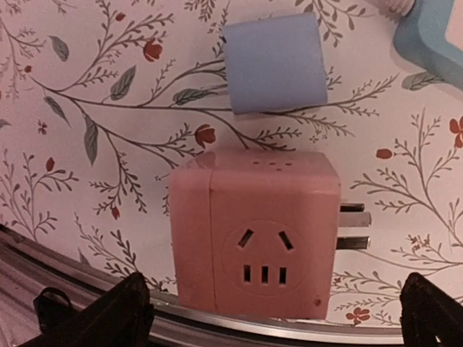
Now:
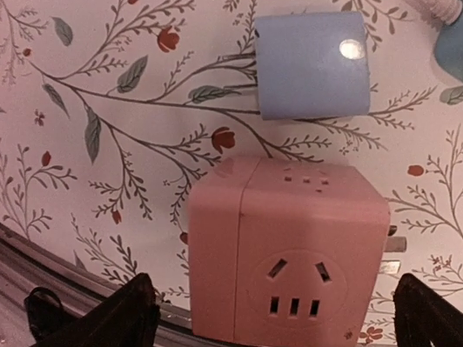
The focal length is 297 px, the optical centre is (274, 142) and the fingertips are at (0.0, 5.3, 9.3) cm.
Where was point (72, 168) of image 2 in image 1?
[74, 171]
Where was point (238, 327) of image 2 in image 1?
[218, 296]
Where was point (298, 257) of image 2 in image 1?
[263, 227]
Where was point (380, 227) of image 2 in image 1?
[332, 197]
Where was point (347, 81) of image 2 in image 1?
[305, 74]
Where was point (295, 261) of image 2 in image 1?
[260, 231]
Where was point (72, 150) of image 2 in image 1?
[73, 154]
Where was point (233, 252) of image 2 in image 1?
[207, 225]
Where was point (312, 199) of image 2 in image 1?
[271, 175]
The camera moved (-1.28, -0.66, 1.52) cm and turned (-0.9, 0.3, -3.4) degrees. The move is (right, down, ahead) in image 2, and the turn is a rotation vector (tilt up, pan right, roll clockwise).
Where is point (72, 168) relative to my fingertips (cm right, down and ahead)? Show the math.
Same point in image 1: (74, 171)
Lens distortion: large, but it has little effect on this depth
With the camera's turn undone = (74, 171) rotated by (0.9, -0.3, 3.4) degrees = (71, 154)
Disparity in y = 154 − 168 = -14 px
Pixels from centre = 154 − 142 = 12 px
Depth = (focal length × move down − pixels from centre × move ahead) ÷ disparity = (297 × (-0.66) − 12 × 1.52) ÷ (-14) = (-196.02 − 18.24) ÷ (-14) = -214.26 ÷ (-14) = 15.3 cm
Right of the camera ≈ -12.3 cm
Down from the camera ≈ 1.6 cm
From the fingertips = (right, down, depth) − fingertips = (-12.3, 1.6, 15.3) − (0.0, 5.3, 9.3) = (-12.3, -3.7, 6.0) cm
If I closed now, would that point be between the fingertips? no
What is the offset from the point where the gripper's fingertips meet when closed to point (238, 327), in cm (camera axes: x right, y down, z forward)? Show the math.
Same point in image 1: (218, 296)
Lens distortion: too large to triangulate
Estimated depth ≈ 8.5 cm
Right of the camera ≈ -1.2 cm
Down from the camera ≈ 6.1 cm
From the fingertips = (right, down, depth) − fingertips = (-1.2, 6.1, 8.5) − (0.0, 5.3, 9.3) = (-1.2, 0.8, -0.8) cm
If I closed now, would that point be between the fingertips? yes
